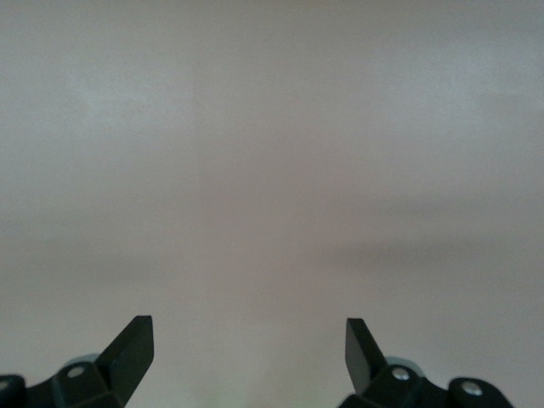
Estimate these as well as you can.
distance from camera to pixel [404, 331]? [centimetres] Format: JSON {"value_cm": 61}
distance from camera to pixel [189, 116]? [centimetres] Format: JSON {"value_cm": 53}
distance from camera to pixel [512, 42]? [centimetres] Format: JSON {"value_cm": 51}
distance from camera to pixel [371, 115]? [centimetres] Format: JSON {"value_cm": 53}
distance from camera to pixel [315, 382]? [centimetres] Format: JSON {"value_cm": 64}
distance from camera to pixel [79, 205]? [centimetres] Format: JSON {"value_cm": 56}
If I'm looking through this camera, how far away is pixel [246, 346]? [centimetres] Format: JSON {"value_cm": 62}
